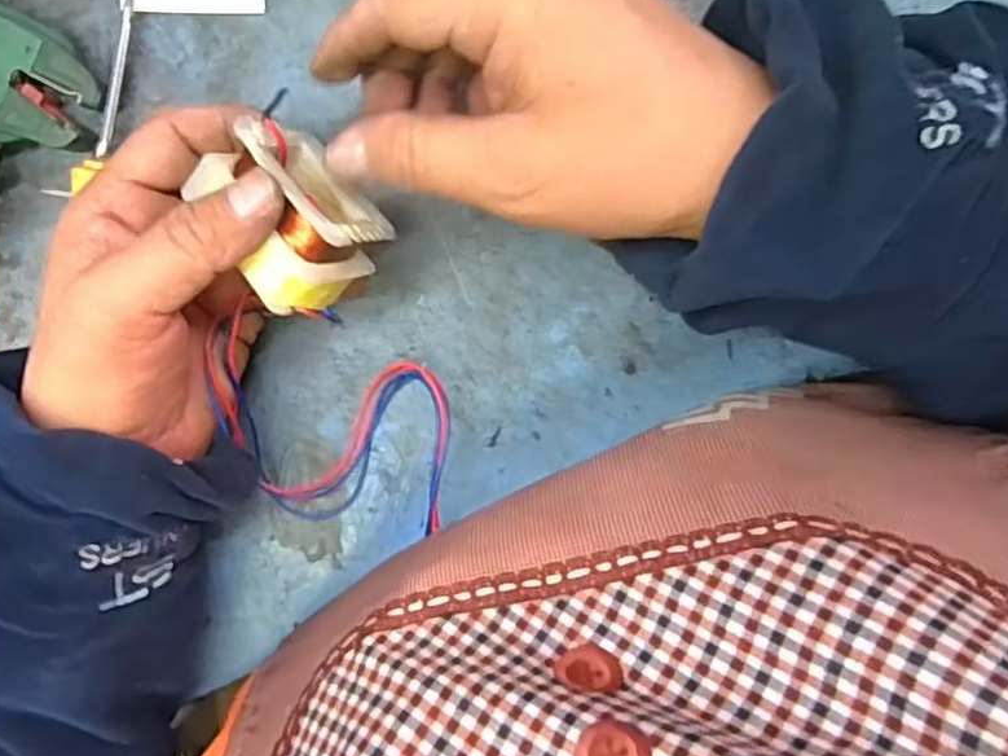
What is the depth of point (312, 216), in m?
0.247
